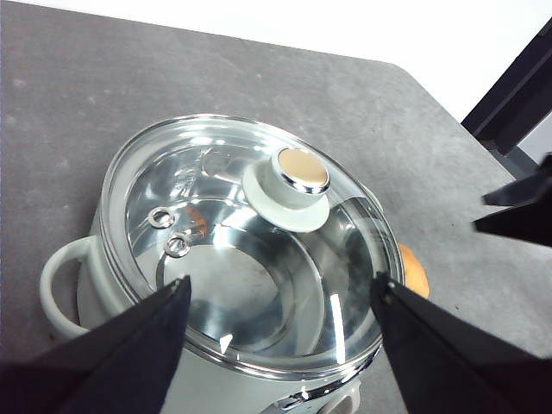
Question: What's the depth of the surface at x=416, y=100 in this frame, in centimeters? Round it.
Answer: Roughly 102 cm

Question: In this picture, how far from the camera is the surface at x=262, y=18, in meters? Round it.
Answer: Roughly 0.81 m

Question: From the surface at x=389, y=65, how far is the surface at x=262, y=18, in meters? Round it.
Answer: Roughly 0.47 m

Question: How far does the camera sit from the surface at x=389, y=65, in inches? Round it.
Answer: Roughly 44 in

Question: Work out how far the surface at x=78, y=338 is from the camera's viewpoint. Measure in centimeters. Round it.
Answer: Roughly 9 cm

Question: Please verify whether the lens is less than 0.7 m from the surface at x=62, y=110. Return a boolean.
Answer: True

